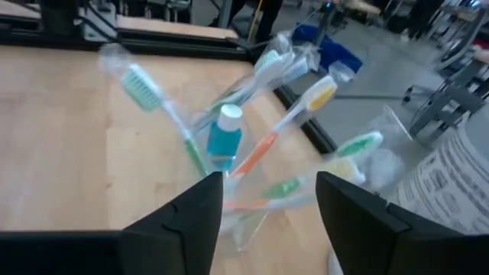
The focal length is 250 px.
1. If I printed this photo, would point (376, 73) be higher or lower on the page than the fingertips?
Point (376, 73) is higher in the photo.
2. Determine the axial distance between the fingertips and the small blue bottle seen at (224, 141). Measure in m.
I'd say 0.15 m.
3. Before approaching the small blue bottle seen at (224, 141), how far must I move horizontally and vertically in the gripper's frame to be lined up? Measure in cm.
Move 3 cm left and 4 cm down.
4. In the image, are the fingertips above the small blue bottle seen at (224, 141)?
No.
